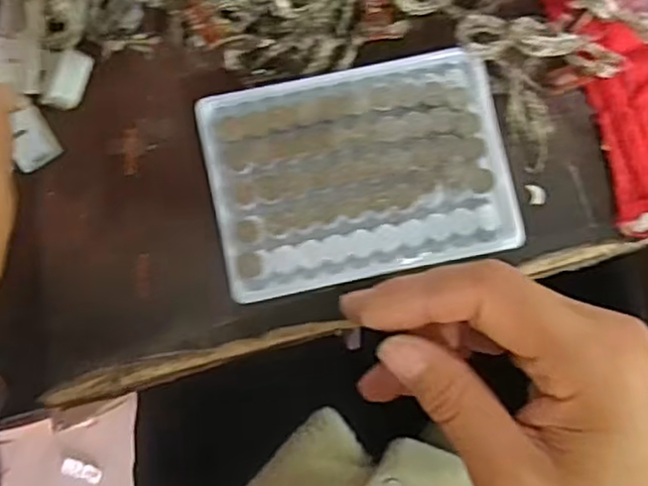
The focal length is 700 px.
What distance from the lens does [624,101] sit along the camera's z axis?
32.6 cm

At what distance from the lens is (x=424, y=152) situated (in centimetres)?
31.1

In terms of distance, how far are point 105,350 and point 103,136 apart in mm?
100

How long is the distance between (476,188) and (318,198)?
2.82 inches

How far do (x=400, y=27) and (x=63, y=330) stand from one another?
21.2cm

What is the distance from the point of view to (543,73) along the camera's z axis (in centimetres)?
33.1

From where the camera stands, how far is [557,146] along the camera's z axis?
1.085 feet

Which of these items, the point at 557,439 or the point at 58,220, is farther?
the point at 58,220

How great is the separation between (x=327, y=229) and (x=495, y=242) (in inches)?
2.96

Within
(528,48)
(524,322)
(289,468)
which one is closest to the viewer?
(524,322)

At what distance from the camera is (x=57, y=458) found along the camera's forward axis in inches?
38.78

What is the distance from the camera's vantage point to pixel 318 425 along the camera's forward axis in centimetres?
42.3

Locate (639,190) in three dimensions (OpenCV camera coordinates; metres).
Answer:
(0.146, -0.024, 0.322)

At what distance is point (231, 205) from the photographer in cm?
31.1

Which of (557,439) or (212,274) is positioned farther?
(212,274)

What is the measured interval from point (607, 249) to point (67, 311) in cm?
25.3

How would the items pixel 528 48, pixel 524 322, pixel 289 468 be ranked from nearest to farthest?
pixel 524 322, pixel 528 48, pixel 289 468

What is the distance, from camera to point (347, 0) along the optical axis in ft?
1.056

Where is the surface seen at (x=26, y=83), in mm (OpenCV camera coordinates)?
(-134, -72, 314)

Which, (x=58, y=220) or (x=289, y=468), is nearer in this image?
(x=58, y=220)

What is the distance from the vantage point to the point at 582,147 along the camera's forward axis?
32.8cm

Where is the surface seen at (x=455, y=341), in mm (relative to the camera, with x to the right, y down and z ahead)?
(48, 36, 253)

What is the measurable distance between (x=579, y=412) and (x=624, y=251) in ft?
0.473
